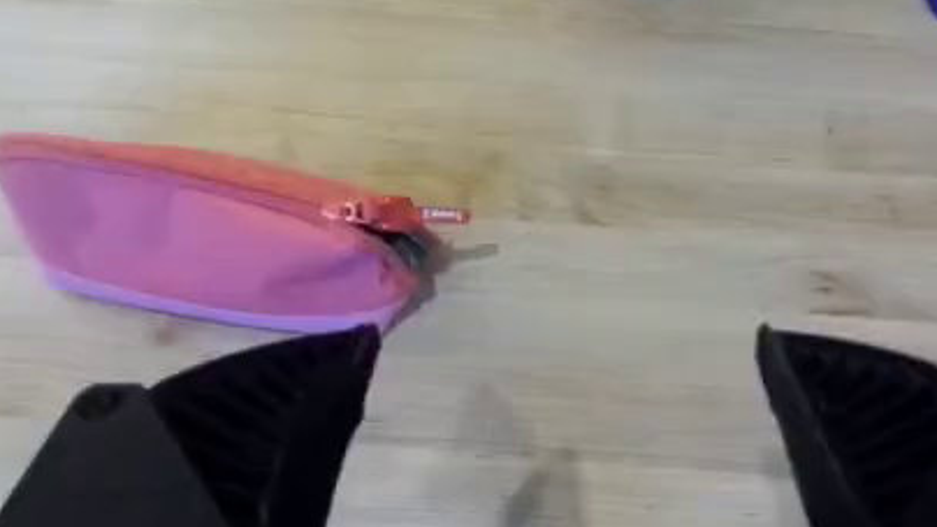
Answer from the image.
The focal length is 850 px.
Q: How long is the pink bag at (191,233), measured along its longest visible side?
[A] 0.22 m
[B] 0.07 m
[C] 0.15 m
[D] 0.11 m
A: [A]
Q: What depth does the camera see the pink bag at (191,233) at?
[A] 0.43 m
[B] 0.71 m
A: [A]
